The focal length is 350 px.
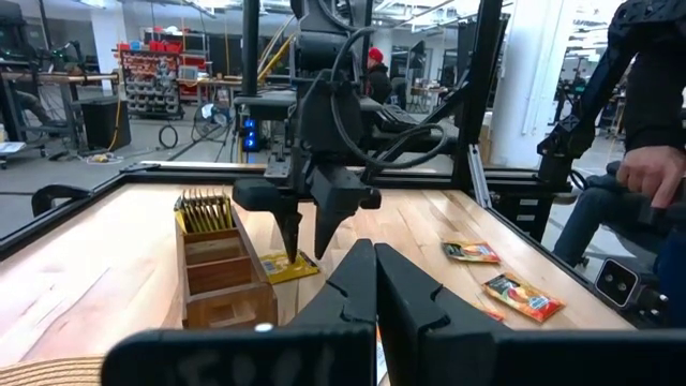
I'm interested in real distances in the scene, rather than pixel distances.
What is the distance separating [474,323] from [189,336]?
46mm

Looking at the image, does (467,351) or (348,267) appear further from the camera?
(348,267)

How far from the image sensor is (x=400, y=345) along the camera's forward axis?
0.242ft

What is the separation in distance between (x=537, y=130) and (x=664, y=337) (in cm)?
437.8

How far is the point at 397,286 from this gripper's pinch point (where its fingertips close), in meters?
0.03

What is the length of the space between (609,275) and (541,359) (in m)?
0.58

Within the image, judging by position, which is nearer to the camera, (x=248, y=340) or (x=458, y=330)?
(x=248, y=340)

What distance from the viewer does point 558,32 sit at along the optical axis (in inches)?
137.39

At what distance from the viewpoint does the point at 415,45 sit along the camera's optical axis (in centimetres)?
422.5

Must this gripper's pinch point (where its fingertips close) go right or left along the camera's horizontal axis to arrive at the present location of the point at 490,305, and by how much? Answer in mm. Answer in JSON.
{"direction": "right", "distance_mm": 176}

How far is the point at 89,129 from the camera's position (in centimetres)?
370.0

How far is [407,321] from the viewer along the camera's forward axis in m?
0.07

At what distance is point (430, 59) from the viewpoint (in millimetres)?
4232

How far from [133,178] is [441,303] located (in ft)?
2.79

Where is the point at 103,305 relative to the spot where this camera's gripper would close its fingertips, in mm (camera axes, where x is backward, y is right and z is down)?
(-290, -293, 108)

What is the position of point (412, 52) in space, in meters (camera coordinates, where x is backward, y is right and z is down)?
(-4.216, 0.806, -1.753)

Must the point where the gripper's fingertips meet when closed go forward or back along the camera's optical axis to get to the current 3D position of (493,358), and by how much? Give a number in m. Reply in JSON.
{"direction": "back", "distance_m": 0.071}

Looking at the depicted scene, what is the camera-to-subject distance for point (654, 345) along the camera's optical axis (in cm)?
3.7

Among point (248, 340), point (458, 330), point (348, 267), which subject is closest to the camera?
point (248, 340)

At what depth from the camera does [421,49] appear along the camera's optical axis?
4.20 m

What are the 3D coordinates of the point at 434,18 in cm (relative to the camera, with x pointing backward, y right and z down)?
(-418.4, 107.6, -214.9)

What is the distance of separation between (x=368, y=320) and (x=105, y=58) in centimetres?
540.4

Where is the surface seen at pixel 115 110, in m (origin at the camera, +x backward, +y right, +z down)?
(-3.719, -2.496, -0.919)

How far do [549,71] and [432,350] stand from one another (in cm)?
437.0

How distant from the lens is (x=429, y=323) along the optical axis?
0.198 feet

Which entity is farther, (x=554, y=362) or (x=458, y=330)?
(x=458, y=330)

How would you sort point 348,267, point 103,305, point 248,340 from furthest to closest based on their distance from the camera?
point 103,305, point 348,267, point 248,340
